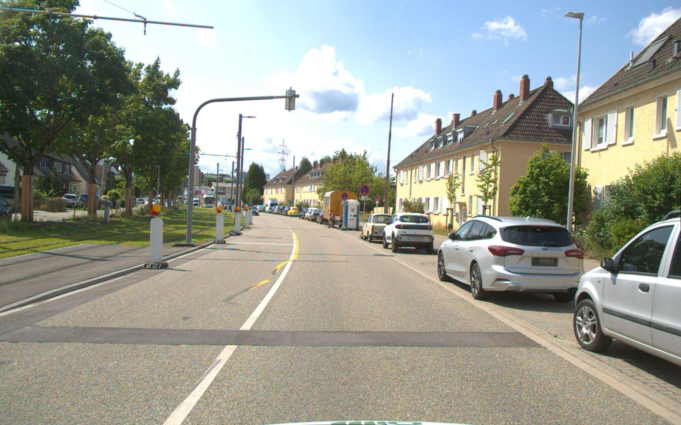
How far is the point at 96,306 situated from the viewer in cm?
871

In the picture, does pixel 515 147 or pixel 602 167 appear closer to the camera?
pixel 602 167

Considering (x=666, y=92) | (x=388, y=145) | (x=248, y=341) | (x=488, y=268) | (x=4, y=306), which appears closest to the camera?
(x=248, y=341)

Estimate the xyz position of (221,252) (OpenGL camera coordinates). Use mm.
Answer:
(-4249, -1400, -19464)

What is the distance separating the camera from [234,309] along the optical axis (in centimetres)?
879

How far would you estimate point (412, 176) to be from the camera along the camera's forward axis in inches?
2317

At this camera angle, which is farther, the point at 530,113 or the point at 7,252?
the point at 530,113

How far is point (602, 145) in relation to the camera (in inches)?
961

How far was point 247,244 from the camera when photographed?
23.1 m

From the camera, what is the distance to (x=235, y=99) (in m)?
21.9

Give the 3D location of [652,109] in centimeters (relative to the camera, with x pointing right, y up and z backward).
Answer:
(1120, 348, -2096)

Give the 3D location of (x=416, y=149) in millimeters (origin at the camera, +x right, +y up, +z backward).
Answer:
(7685, 6186, -62660)

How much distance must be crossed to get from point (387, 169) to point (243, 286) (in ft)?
123

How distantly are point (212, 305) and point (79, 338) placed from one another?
2695 mm

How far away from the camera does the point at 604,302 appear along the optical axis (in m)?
6.28

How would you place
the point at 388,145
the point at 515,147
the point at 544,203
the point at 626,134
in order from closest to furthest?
the point at 626,134
the point at 544,203
the point at 515,147
the point at 388,145

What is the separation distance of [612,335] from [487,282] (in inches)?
145

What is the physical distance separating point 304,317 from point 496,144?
31.8 meters

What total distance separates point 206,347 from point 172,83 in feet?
146

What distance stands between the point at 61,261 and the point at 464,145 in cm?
3259

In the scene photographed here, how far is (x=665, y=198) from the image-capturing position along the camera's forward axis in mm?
17003

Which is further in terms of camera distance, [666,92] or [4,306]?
[666,92]

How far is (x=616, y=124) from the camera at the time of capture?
23.3 m
